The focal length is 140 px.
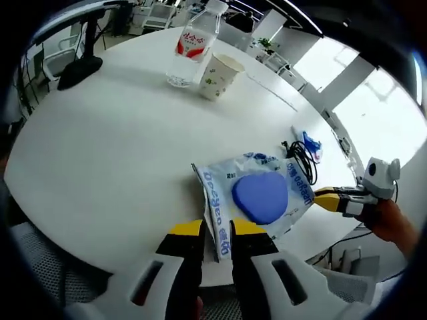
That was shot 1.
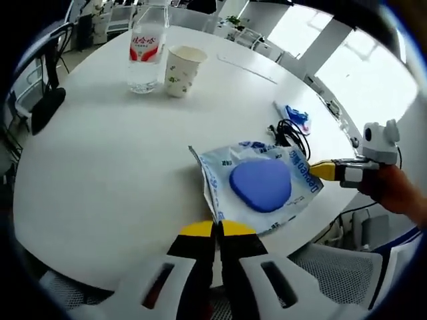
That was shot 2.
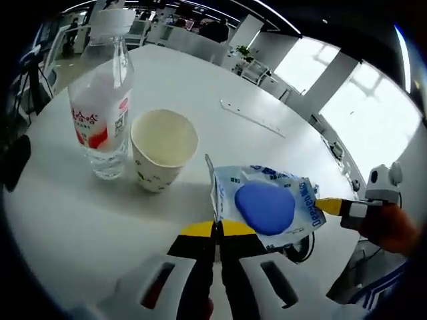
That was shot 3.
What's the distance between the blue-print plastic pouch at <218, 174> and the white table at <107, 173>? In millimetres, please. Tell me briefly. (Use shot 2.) Best guess: 132 mm.
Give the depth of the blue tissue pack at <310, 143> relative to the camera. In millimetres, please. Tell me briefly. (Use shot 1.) Maybe 360 mm.
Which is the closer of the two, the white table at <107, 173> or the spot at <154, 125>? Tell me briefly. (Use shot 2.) That would be the white table at <107, 173>.
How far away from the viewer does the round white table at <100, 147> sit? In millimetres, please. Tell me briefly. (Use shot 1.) The round white table at <100, 147> sits about 114 mm away.
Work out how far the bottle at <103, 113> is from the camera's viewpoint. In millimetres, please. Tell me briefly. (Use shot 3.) The depth is 72 mm.
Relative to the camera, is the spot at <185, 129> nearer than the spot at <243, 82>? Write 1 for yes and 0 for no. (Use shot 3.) 1
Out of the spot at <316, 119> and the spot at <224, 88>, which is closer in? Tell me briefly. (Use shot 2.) The spot at <224, 88>, by the look of it.
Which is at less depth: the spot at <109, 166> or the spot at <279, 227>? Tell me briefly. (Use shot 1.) The spot at <109, 166> is closest.
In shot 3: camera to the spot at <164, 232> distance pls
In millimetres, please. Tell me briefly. Estimated at 135 mm.
